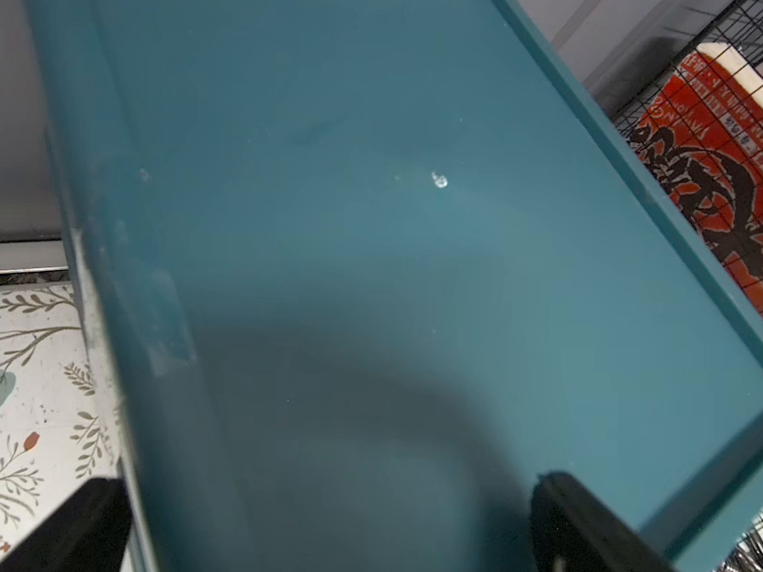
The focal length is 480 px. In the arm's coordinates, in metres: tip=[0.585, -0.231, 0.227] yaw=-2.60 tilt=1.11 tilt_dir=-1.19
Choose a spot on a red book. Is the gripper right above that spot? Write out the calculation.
Red book: at (722, 135)
Spot straight below the gripper: (321, 497)
Gap right in the image ≈ 0.267 m
Gap up in the image ≈ 0.197 m
Image right, in the arm's axes = (cos(yaw), sin(yaw)) = (cos(-2.60), sin(-2.60)) = (-0.857, -0.516)
Image up, in the arm's axes = (-sin(yaw), cos(yaw)) = (0.516, -0.857)
Move = gap right × image right + gap up × image up = 0.267 × (-0.857, -0.516) + 0.197 × (0.516, -0.857) = (-0.127, -0.307) m
Goal = tip + move = (0.585, -0.231) + (-0.127, -0.307) = (0.458, -0.538) m
Length of the move = √((-0.127)² + (-0.307)²) = 0.332 m
Lined up (within 0.02 m)? 0.332 ≥ 0.02, so no
